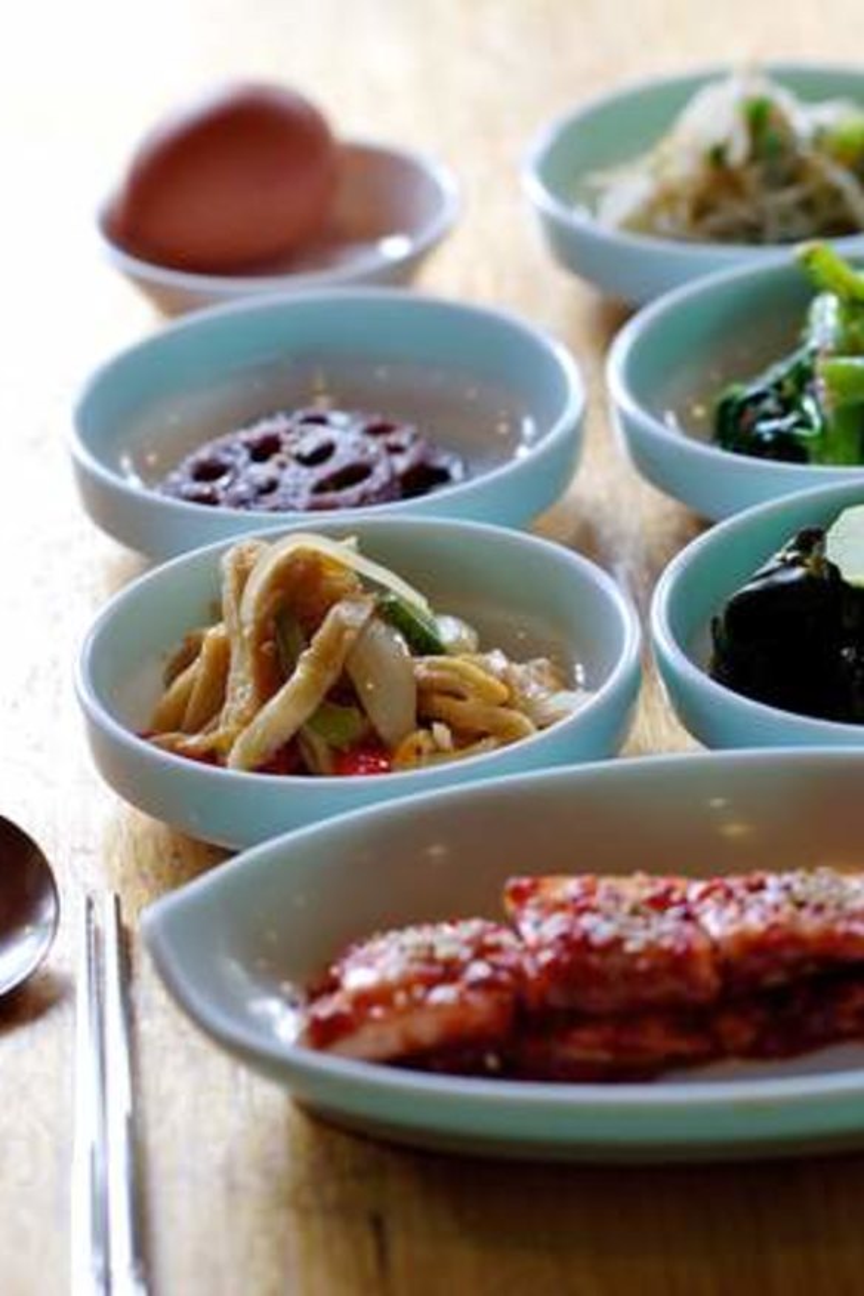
**Question:** Is the white ceramic bowl rim @ column 400, row 775 nearer to the point the photo was taken from than pixel column 844, row 363? Format: JSON
**Answer:** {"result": true}

**Question:** Work out how far the small ceramic dish @ column 454, row 580 is from the camera's viewpoint. Give it in centimeters. Format: JSON
**Answer:** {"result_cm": 81.1}

**Question:** pixel column 731, row 488 or pixel column 284, row 61 nearer to camera
Format: JSON
**Answer:** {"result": "pixel column 731, row 488"}

**Question:** What is the Euclidean distance between the small ceramic dish @ column 454, row 580 and the white ceramic bowl rim @ column 400, row 775 in centimeters? Format: JSON
**Answer:** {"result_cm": 9.2}

**Question:** Give me the depth of pixel column 345, row 486. Give it in centimeters. Format: JSON
**Answer:** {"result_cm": 85.2}

